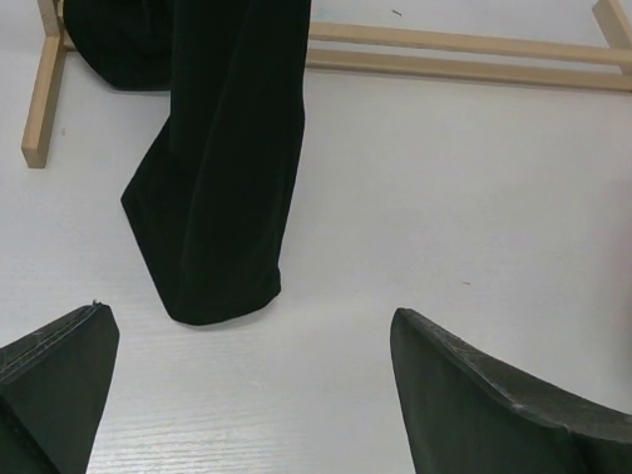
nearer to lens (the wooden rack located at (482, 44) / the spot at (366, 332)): The spot at (366, 332)
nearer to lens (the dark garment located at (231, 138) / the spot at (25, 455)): The spot at (25, 455)
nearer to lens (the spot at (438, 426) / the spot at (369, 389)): The spot at (438, 426)
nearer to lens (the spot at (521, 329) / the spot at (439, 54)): The spot at (521, 329)
